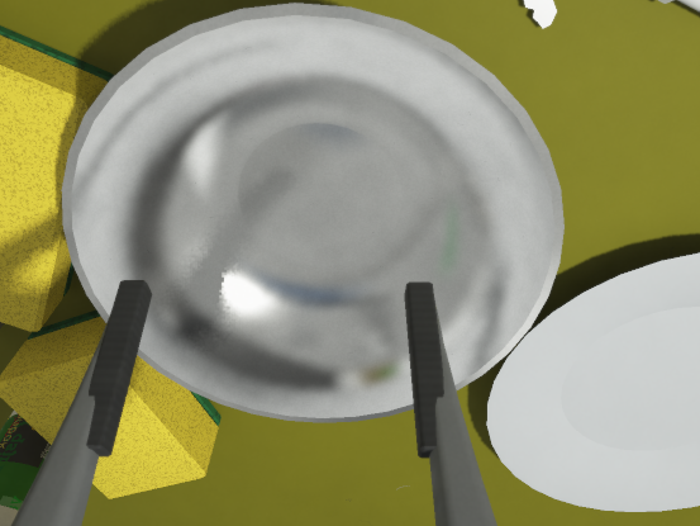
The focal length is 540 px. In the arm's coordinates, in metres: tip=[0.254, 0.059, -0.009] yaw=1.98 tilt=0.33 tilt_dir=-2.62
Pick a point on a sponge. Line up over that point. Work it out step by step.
Sponge: pixel (4, 166)
Spot straight below the gripper: (306, 150)
Gap right in the image: about -0.102 m
Gap up in the image: about 0.003 m
Image right, in the arm's axes = (cos(yaw), sin(yaw)) = (cos(1.98), sin(1.98)) = (-0.398, 0.917)
Image up, in the arm's axes = (-sin(yaw), cos(yaw)) = (-0.917, -0.398)
Move = gap right * image right + gap up * image up = -0.102 * (-0.398, 0.917) + 0.003 * (-0.917, -0.398) = (0.038, -0.095) m
Goal = tip + move = (0.254, 0.059) + (0.038, -0.095) = (0.292, -0.036) m
Distance to move = sqrt(0.038^2 + (-0.095)^2) = 0.102 m
Lined up before the move (within 0.02 m)? 0.102 >= 0.02, so no
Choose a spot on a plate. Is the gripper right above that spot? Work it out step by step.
Plate: pixel (633, 391)
Spot straight below the gripper: (306, 150)
Gap right in the image: about 0.162 m
Gap up in the image: about -0.127 m
Image right, in the arm's axes = (cos(yaw), sin(yaw)) = (cos(1.98), sin(1.98)) = (-0.398, 0.917)
Image up, in the arm's axes = (-sin(yaw), cos(yaw)) = (-0.917, -0.398)
Move = gap right * image right + gap up * image up = 0.162 * (-0.398, 0.917) + (-0.127) * (-0.917, -0.398) = (0.052, 0.199) m
Goal = tip + move = (0.254, 0.059) + (0.052, 0.199) = (0.306, 0.258) m
Distance to move = sqrt(0.052^2 + 0.199^2) = 0.206 m
Lined up (within 0.02 m)? 0.206 >= 0.02, so no
